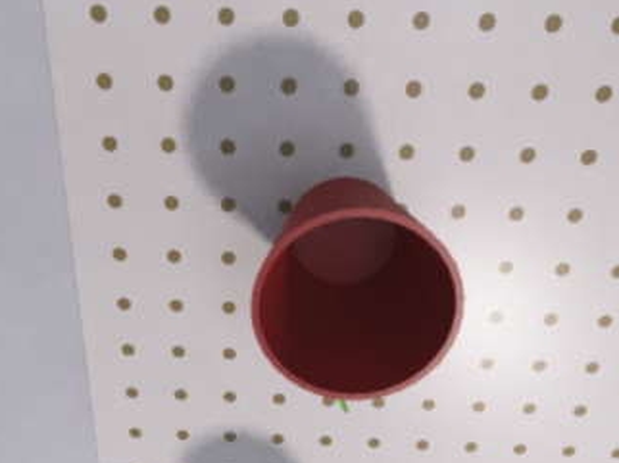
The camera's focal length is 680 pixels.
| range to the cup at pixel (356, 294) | 33.0 cm |
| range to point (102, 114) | 31.6 cm |
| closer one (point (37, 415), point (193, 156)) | Point (193, 156) |
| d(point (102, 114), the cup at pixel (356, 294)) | 14.6 cm |
